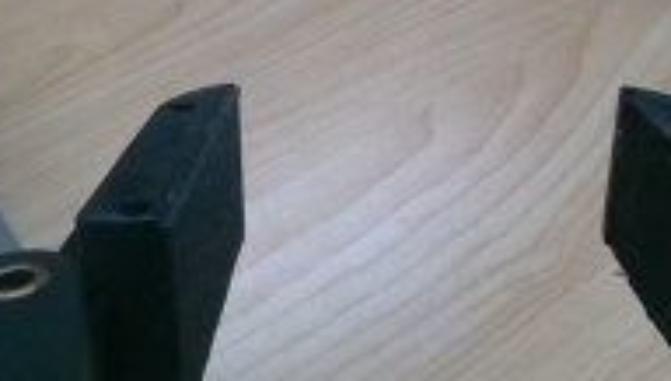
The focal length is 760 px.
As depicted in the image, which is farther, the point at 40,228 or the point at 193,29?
the point at 193,29

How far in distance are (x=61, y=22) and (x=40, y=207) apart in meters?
0.083

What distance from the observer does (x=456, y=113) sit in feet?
0.941

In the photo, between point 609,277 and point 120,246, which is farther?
point 609,277

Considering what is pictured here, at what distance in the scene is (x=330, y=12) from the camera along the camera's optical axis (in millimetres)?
309

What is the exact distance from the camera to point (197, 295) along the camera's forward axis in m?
0.084

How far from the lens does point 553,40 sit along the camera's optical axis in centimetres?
31.9

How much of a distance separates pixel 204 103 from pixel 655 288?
6.0cm

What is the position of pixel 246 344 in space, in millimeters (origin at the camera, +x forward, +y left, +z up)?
(226, 26, -44)

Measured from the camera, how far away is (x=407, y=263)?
0.815 feet

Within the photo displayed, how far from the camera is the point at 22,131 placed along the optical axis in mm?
257

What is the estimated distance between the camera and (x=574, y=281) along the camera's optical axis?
0.830ft

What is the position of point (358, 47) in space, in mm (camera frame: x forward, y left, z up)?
(300, -9, 58)

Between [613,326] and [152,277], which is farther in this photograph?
[613,326]

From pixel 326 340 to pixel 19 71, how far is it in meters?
0.146

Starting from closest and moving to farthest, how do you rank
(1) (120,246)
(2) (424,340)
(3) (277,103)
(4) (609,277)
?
(1) (120,246)
(2) (424,340)
(4) (609,277)
(3) (277,103)

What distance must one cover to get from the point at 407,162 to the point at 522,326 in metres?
0.069

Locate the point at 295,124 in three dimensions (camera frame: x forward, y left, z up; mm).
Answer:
(274, 14, 24)

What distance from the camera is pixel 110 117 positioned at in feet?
0.869

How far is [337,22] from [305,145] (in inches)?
2.56

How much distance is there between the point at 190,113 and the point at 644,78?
0.874ft

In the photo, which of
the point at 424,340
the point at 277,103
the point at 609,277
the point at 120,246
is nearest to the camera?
the point at 120,246

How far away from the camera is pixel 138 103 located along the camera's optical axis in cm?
27.0
